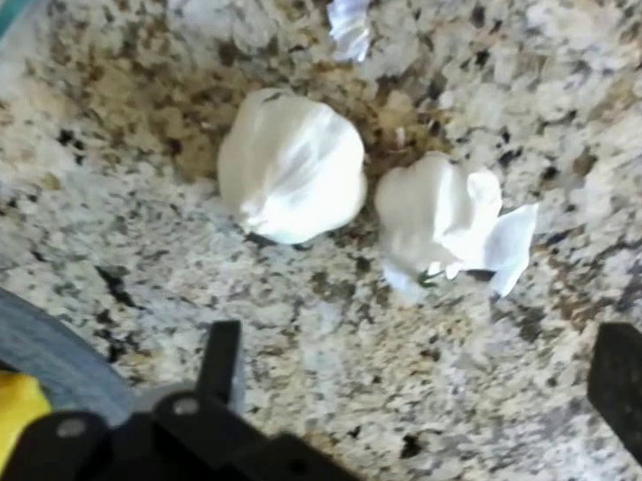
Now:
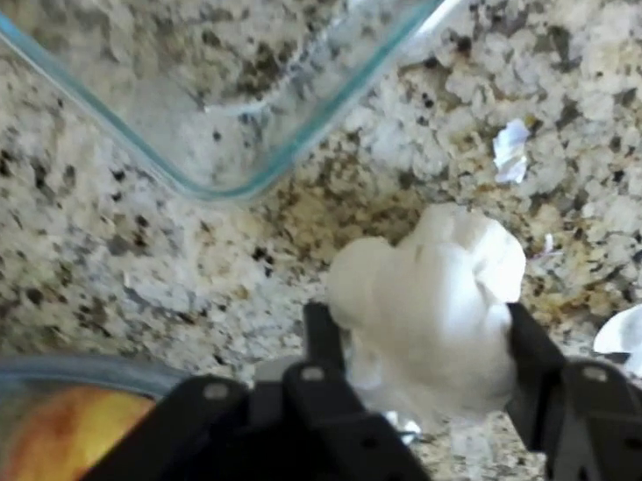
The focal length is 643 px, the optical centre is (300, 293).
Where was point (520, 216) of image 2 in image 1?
[366, 104]
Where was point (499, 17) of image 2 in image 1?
out of view
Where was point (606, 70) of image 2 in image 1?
out of view
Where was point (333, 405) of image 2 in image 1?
on the gripper
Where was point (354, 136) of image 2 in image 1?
out of view
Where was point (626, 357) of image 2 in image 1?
[490, 275]
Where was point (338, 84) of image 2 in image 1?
out of view
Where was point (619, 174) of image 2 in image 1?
[483, 56]
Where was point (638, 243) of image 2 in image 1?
[506, 142]
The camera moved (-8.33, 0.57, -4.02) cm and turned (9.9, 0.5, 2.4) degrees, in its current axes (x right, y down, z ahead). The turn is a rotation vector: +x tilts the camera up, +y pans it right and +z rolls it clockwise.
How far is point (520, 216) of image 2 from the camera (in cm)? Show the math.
Same point in image 1: (366, 104)
Lens distortion: small
Corrected for the turn = (366, 104) rotated by (-9.9, -0.5, -2.4) degrees = (353, 218)
Shift in x = 353 − 520 = -167 px
Pixels from centre = 353 − 300 = 53 px
Depth = (focal length × move right − pixels from centre × move ahead) ÷ shift = (643 × (-8.33) − 53 × (-4.02)) ÷ (-167) = (-5356.19 − (-213.06)) ÷ (-167) = -5143.13 ÷ (-167) = 30.8 cm
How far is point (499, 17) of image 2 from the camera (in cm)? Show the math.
Same point in image 1: out of view, so can't triangulate
Depth ≈ 27.2 cm
